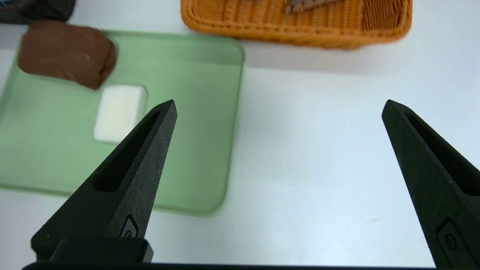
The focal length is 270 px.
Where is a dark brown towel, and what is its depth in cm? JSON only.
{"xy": [67, 52], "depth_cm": 38.8}
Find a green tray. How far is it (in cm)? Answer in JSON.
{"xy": [45, 154], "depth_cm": 40.9}
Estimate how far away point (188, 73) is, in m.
0.428
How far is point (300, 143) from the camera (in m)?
0.390
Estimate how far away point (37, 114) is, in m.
0.427
